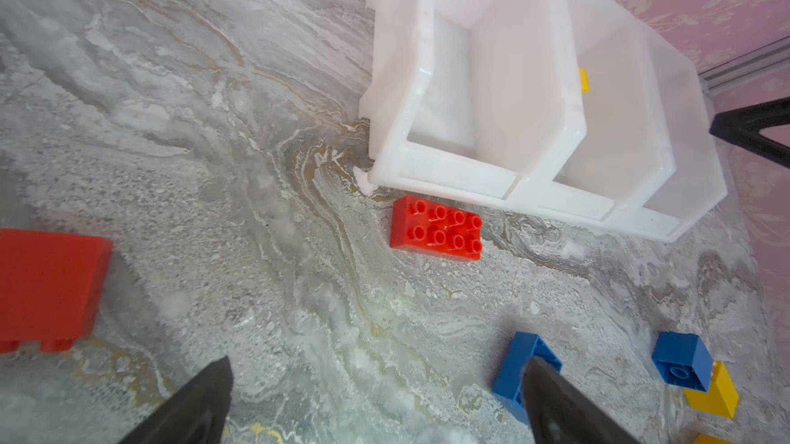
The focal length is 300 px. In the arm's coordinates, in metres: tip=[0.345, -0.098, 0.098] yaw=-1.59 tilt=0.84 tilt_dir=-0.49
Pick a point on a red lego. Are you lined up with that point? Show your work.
Red lego: pixel (432, 228)
Going straight down, the gripper lands at: (304, 337)
Gap right in the image ≈ 0.077 m
Gap up in the image ≈ 0.060 m
Image right, in the arm's axes = (cos(yaw), sin(yaw)) = (cos(-1.59), sin(-1.59)) = (-0.019, -1.000)
Image up, in the arm's axes = (-sin(yaw), cos(yaw)) = (1.000, -0.019)
Move = gap right × image right + gap up × image up = 0.077 × (-0.019, -1.000) + 0.060 × (1.000, -0.019) = (0.059, -0.078) m
New position = tip + move = (0.345, -0.098) + (0.059, -0.078) = (0.404, -0.176) m
Length of the move = √(0.059² + (-0.078)²) = 0.098 m
Lined up (within 0.02 m)? 0.098 ≥ 0.02, so no
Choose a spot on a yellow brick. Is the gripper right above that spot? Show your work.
Yellow brick: pixel (718, 402)
Going straight down, the gripper lands at: (304, 337)
Gap right in the image ≈ 0.420 m
Gap up in the image ≈ -0.084 m
Image right, in the arm's axes = (cos(yaw), sin(yaw)) = (cos(-1.59), sin(-1.59)) = (-0.019, -1.000)
Image up, in the arm's axes = (-sin(yaw), cos(yaw)) = (1.000, -0.019)
Move = gap right × image right + gap up × image up = 0.420 × (-0.019, -1.000) + (-0.084) × (1.000, -0.019) = (-0.092, -0.418) m
New position = tip + move = (0.345, -0.098) + (-0.092, -0.418) = (0.253, -0.516) m
Length of the move = √((-0.092)² + (-0.418)²) = 0.428 m
Lined up (within 0.02 m)? 0.428 ≥ 0.02, so no
